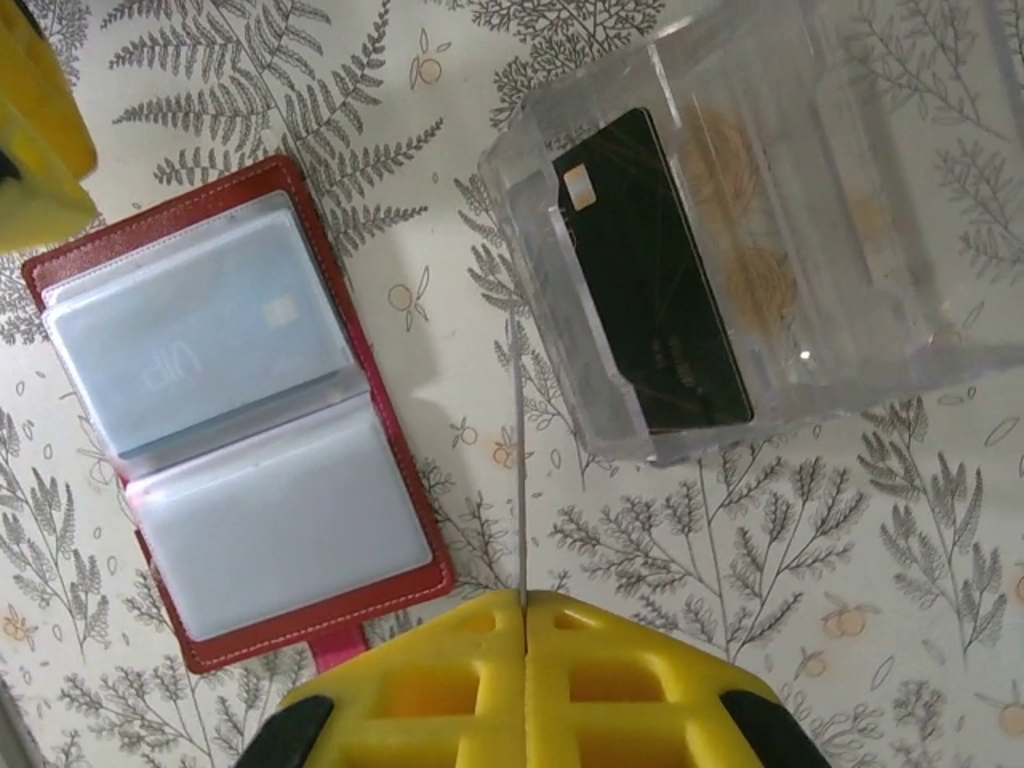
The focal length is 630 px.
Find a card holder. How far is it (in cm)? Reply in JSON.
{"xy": [200, 319], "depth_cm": 20.6}
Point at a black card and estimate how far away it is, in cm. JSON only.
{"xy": [620, 204], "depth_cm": 16.5}
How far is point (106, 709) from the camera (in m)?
0.240
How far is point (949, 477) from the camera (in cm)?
20.5
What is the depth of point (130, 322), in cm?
20.8
